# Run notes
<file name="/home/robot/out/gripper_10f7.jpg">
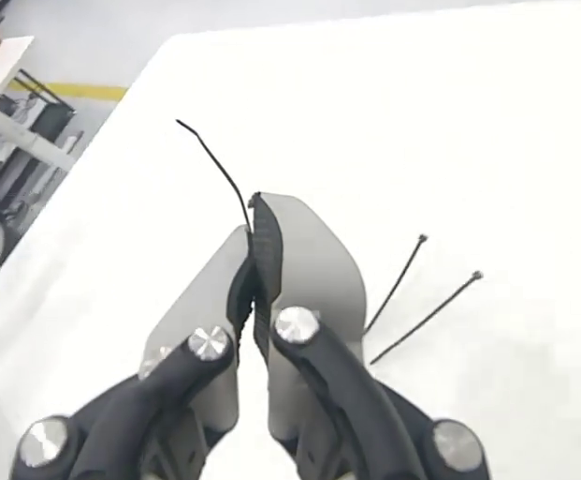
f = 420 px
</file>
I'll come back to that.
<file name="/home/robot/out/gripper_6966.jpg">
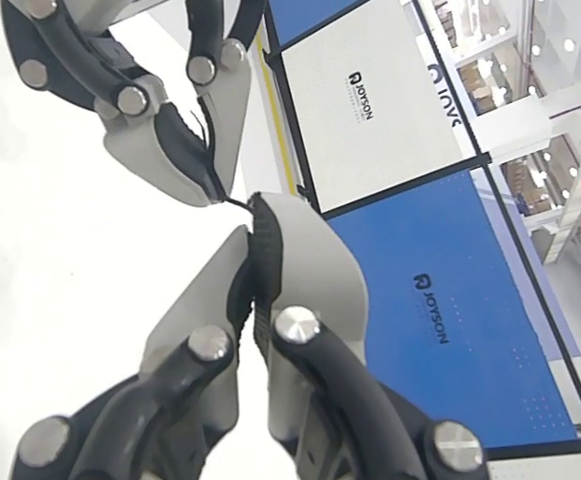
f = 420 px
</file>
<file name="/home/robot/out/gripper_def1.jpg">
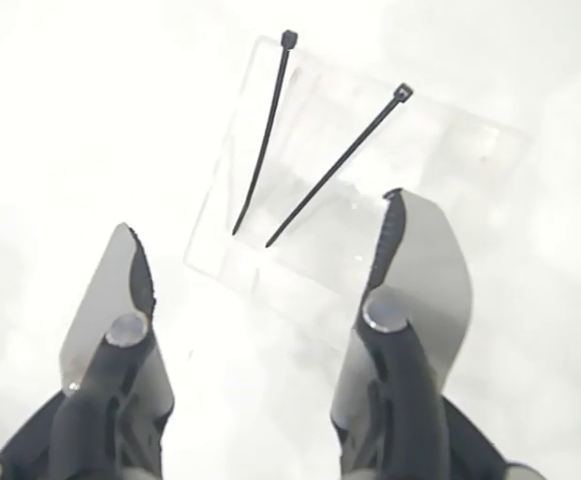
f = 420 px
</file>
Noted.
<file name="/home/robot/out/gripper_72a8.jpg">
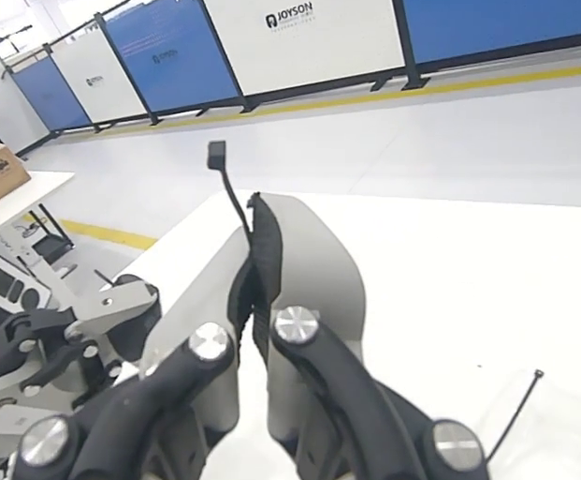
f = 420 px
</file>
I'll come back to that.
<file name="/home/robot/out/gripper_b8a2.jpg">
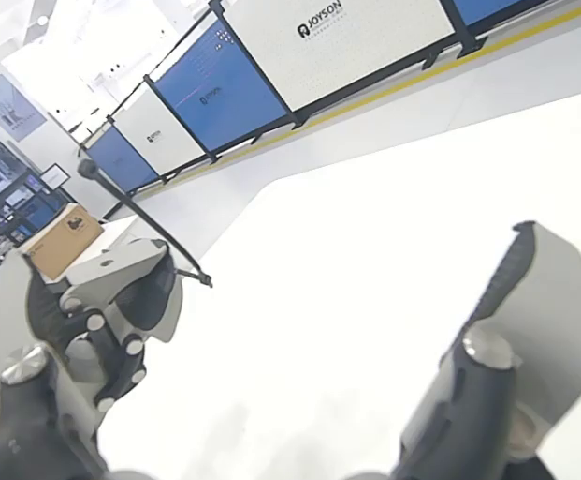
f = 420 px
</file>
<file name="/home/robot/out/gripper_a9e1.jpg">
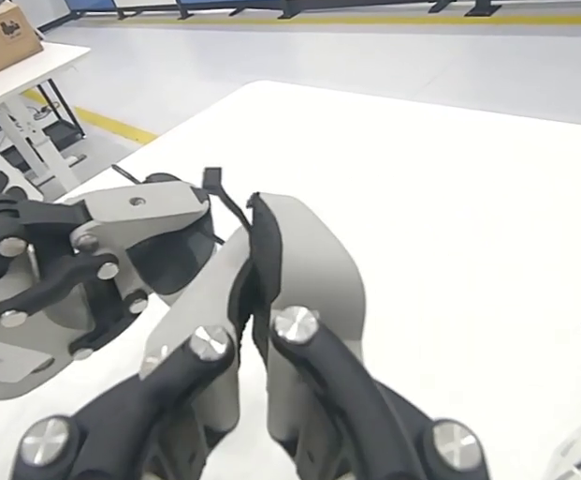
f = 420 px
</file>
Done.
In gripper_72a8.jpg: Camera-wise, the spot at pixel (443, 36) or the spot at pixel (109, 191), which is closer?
Looking at the spot at pixel (443, 36) and the spot at pixel (109, 191), the camera sits closer to the spot at pixel (443, 36).
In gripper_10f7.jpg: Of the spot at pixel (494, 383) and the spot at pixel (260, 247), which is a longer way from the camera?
Checking the spot at pixel (494, 383) against the spot at pixel (260, 247), the farther from the camera turns out to be the spot at pixel (494, 383).
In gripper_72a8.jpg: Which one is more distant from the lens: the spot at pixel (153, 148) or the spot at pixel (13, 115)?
As for the spot at pixel (153, 148) and the spot at pixel (13, 115), the farther away is the spot at pixel (13, 115).
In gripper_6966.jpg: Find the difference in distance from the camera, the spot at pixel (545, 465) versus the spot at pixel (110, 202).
The range offset of the spot at pixel (545, 465) beyond the spot at pixel (110, 202) is 118.5 centimeters.
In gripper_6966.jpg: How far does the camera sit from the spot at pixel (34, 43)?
The spot at pixel (34, 43) lies at roughly 12.2 centimeters from the camera.
